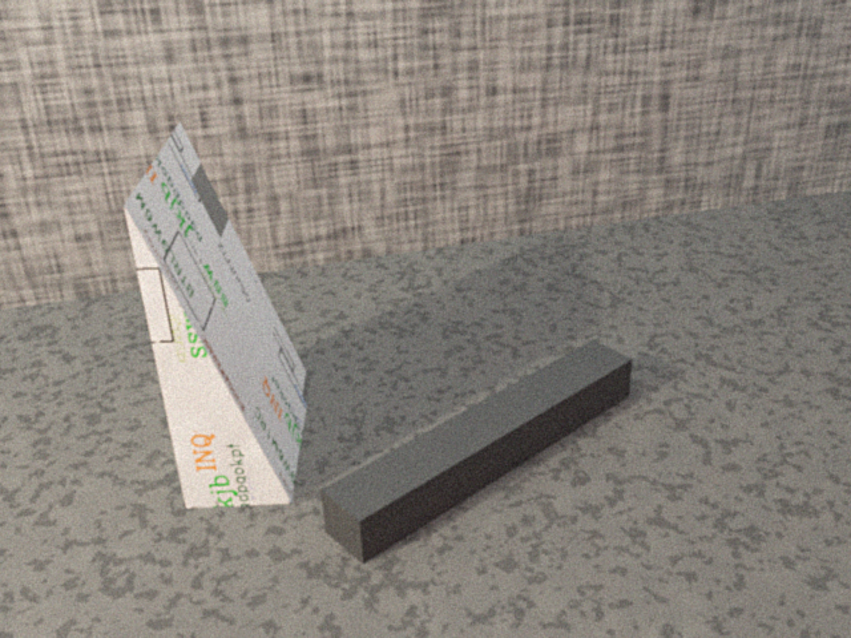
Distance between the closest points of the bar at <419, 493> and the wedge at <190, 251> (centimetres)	2.4 cm
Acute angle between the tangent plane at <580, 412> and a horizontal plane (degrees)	90°
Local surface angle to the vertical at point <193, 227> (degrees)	18°
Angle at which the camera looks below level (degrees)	30°
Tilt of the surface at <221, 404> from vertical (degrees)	0°
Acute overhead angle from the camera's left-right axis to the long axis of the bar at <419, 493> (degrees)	41°
